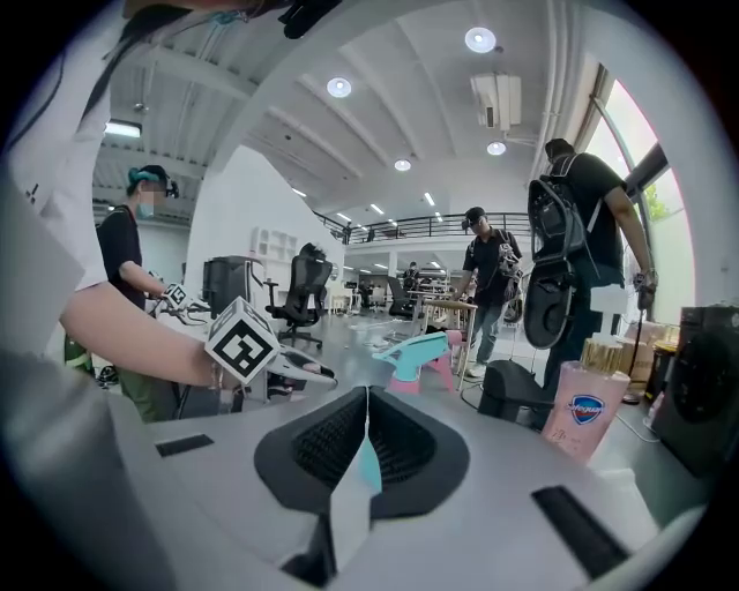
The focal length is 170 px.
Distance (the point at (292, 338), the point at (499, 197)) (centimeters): 699
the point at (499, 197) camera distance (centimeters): 449
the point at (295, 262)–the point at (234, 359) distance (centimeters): 153
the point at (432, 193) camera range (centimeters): 590
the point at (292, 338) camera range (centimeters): 187
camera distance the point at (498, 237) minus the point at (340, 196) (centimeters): -615
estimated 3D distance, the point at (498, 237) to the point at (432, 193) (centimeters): 599
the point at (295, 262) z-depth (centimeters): 153
